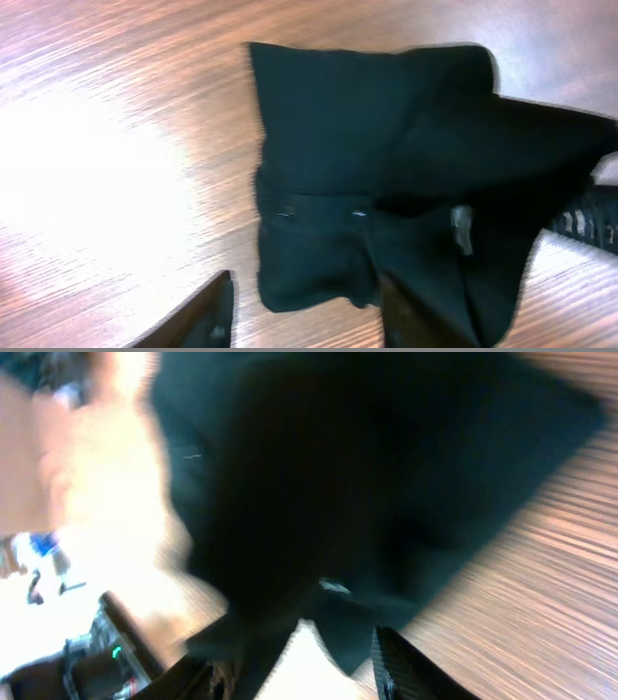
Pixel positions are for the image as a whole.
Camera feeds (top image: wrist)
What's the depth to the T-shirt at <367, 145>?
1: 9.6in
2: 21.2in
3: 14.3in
1
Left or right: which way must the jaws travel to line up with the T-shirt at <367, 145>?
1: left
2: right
2
